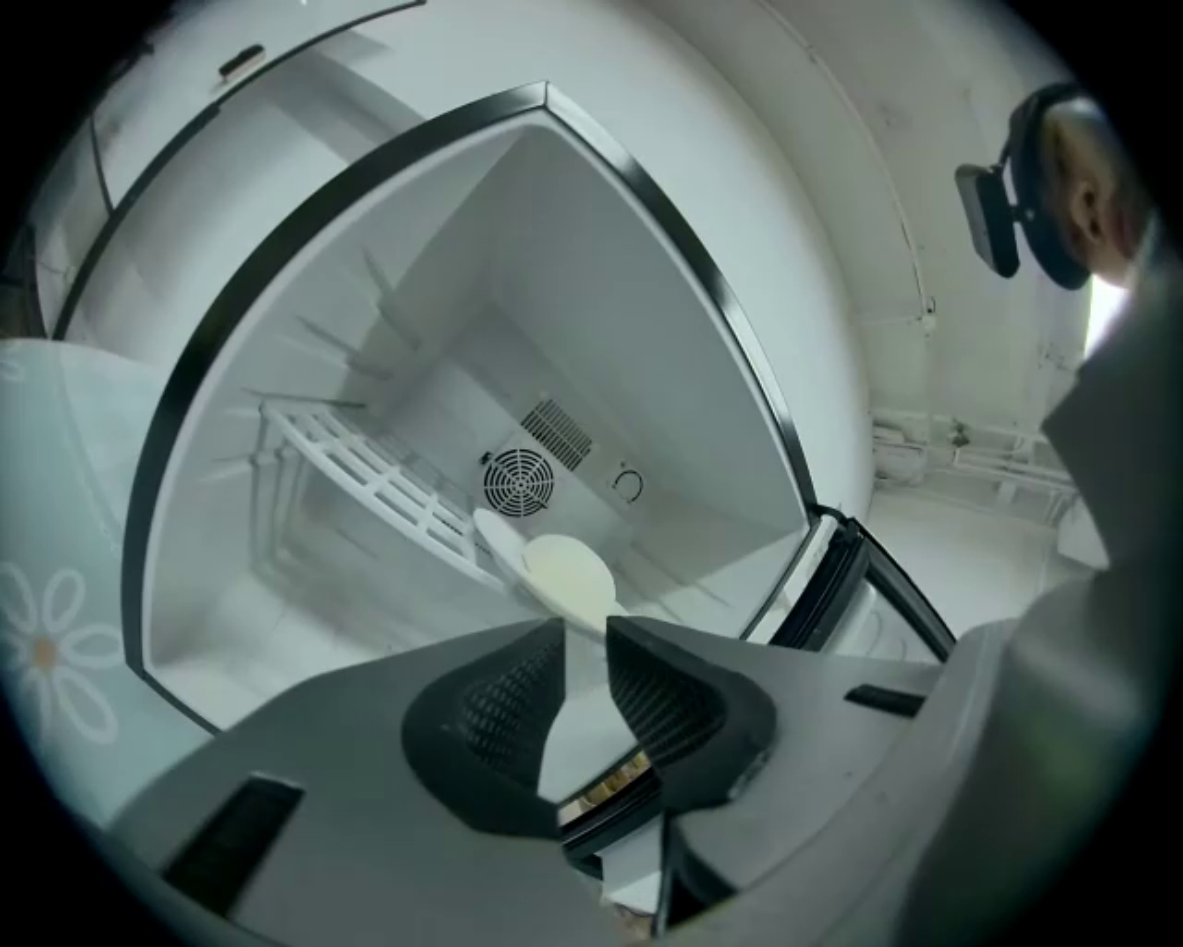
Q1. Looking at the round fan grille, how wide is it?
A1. About 0.076 m.

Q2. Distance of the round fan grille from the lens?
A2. About 0.300 m.

